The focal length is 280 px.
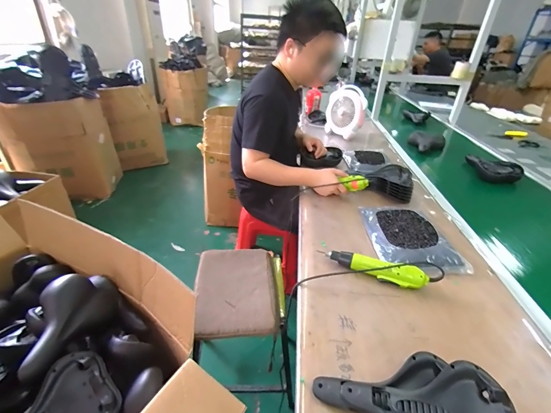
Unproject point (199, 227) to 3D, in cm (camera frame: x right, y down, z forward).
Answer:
(-55.7, 15.7, 206.6)

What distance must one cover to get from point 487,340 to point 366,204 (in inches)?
21.92

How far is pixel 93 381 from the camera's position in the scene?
0.64 m

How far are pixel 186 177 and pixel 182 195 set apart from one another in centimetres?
28.4

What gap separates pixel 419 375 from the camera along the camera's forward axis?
0.47 metres

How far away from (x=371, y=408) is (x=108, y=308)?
72.8cm

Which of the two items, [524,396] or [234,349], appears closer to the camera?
[524,396]

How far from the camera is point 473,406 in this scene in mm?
421

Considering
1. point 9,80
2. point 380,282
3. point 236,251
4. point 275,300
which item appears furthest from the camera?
point 9,80

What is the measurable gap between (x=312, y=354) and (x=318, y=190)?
0.62 metres

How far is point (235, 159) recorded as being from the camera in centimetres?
127.7

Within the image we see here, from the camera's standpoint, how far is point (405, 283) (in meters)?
0.67

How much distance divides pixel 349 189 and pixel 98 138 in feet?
6.28

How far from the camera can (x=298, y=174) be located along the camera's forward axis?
1.07 metres

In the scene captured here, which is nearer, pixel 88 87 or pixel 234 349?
pixel 234 349

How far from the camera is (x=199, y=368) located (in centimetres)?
68.7

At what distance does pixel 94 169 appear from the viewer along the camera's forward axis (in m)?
2.13

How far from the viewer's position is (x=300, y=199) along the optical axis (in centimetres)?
103.4

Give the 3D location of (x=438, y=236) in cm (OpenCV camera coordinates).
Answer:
(45.7, 8.3, 79.4)

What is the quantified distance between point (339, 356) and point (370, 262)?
0.812ft

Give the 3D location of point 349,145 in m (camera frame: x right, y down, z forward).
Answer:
(0.447, -0.368, 1.705)

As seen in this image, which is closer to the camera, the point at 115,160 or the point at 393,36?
the point at 393,36

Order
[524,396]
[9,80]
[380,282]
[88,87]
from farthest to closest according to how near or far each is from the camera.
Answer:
[88,87], [9,80], [380,282], [524,396]
